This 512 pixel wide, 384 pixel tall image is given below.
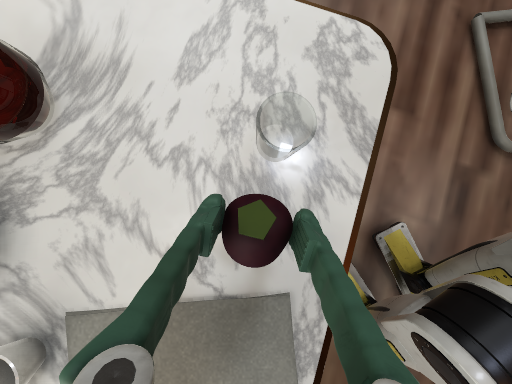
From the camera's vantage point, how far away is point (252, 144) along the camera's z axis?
10.11 inches

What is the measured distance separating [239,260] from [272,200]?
5.1cm

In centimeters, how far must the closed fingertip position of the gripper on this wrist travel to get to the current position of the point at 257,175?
9.0

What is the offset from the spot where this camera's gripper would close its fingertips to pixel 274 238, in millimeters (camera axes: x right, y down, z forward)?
(11, 9, -21)

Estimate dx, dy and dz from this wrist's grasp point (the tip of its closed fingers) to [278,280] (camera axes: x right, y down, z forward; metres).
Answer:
(0.024, 0.077, 0.077)

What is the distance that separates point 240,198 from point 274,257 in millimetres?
51

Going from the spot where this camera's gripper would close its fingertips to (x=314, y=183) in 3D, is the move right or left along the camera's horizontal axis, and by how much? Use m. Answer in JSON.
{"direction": "right", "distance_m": 0.066}

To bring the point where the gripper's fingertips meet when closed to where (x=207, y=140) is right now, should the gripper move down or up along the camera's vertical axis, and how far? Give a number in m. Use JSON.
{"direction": "up", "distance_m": 0.082}

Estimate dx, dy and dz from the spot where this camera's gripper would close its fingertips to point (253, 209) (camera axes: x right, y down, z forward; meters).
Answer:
(-0.003, -0.011, -0.021)

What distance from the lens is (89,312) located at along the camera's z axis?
0.782 feet

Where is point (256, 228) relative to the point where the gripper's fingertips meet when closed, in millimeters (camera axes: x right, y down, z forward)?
(-1, 2, -25)

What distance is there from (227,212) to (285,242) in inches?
1.91

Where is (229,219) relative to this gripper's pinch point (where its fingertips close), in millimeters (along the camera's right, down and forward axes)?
(-21, -3, -13)

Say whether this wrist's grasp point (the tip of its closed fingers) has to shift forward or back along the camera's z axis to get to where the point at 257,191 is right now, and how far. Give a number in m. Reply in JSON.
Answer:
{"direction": "forward", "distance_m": 0.079}

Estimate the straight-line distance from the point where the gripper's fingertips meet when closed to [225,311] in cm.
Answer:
13.3

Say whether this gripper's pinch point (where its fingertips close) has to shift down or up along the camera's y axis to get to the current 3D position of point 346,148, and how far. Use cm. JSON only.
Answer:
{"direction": "up", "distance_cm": 7.4}

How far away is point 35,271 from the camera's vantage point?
23.8 centimetres

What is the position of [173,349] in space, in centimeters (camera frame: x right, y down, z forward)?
(-8.9, 17.0, 24.0)

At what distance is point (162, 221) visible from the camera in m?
0.248

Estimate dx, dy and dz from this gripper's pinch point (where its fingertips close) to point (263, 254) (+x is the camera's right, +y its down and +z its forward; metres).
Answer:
(0.004, 0.021, -0.018)
